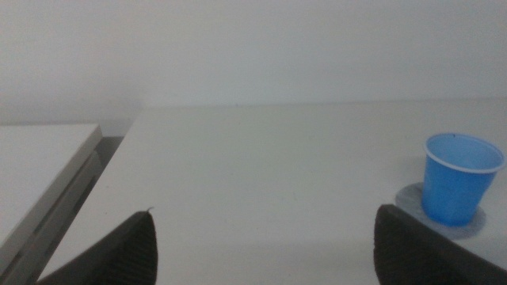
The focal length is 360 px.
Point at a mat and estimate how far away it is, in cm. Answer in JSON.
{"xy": [409, 196], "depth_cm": 40.6}
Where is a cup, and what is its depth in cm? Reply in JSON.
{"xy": [459, 180], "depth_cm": 32.2}
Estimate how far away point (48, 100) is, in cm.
63.2
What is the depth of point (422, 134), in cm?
53.4
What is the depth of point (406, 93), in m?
0.631
